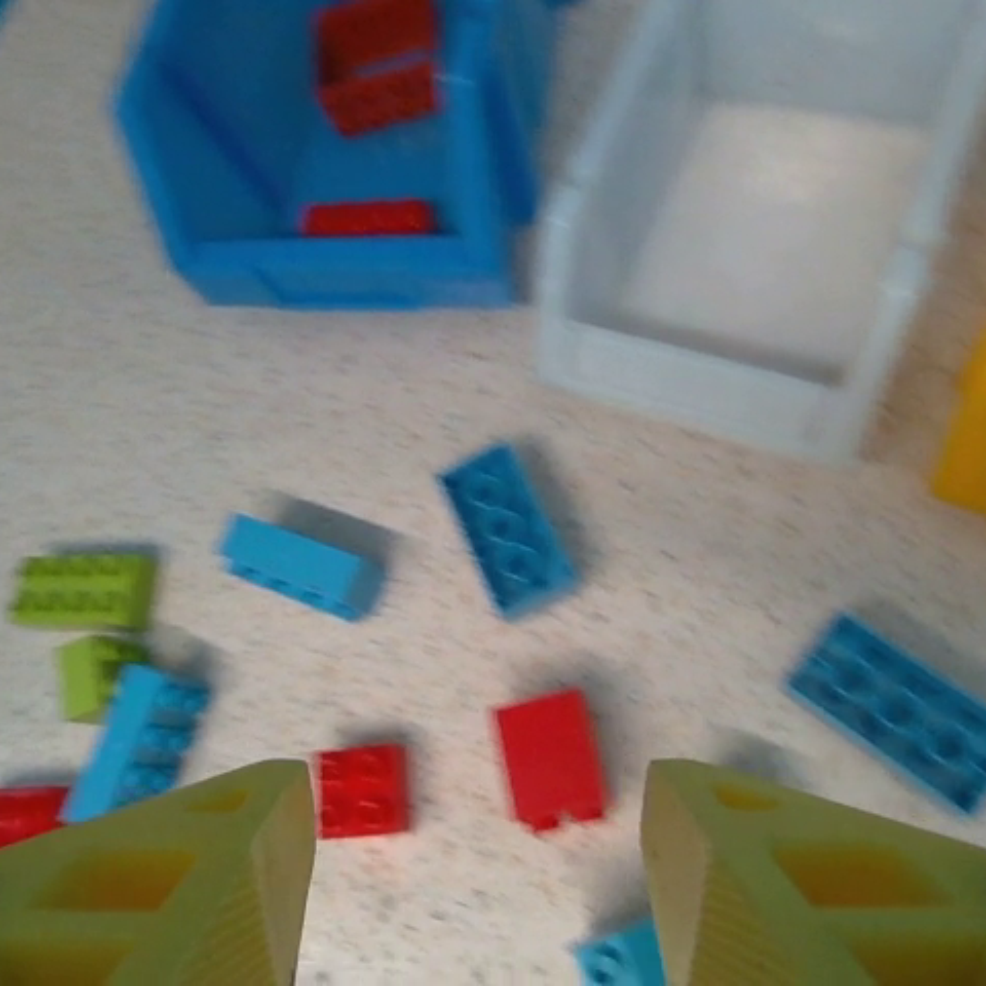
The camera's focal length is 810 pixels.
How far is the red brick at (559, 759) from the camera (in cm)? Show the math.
True span ~ 3.2 cm
Edges: (505, 772), (599, 750)
Span in the image = sqrt((599 - 505)**2 + (772 - 750)**2) = 97 px
Depth = focal length * true span / span in the image = 810 * 3.2 / 97 = 26.7 cm
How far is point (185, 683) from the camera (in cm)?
33.0
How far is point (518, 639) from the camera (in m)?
0.312
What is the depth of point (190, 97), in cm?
34.1
